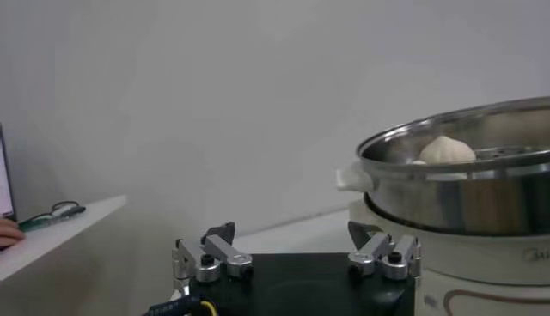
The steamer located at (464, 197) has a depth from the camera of 25.8 cm.
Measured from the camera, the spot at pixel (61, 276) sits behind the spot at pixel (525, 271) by 58.3 cm.
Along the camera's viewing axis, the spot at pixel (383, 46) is 68.8 cm out.
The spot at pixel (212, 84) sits 72.0 cm from the camera.
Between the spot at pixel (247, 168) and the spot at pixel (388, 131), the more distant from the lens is the spot at pixel (247, 168).
